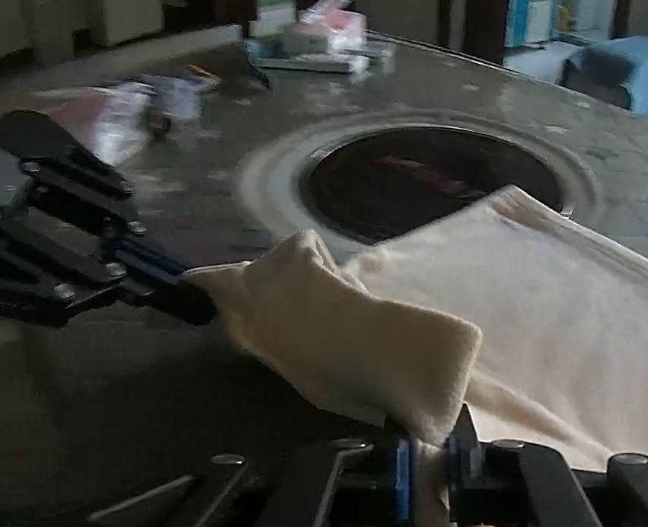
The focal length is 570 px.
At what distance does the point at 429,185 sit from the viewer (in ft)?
1.549

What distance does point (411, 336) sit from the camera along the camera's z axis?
169mm

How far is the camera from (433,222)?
16.68 inches

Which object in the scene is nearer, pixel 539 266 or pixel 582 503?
pixel 582 503

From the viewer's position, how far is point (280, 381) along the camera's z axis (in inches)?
11.68

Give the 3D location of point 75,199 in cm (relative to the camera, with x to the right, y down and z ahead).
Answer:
(-12.5, -3.2, 26.1)

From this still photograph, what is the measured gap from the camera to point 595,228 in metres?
0.405

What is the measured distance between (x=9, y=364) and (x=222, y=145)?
319 millimetres

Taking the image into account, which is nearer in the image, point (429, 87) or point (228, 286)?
point (228, 286)

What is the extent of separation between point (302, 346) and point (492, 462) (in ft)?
0.417

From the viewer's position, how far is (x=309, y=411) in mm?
278

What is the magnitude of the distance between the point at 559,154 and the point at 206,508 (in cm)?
52.9

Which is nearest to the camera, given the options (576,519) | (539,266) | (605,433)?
(576,519)

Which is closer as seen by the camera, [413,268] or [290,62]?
[413,268]

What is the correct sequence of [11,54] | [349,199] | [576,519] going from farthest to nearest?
[11,54] → [349,199] → [576,519]

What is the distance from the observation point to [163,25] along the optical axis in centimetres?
423.1

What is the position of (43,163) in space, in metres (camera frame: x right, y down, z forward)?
(-0.147, -0.051, 0.262)

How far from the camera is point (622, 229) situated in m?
0.403

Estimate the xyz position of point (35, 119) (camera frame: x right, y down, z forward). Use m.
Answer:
(-0.164, -0.080, 0.279)

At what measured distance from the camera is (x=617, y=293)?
328mm

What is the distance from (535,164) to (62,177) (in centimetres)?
41.2

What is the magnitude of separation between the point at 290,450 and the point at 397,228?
210 mm

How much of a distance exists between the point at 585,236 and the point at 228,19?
4185mm
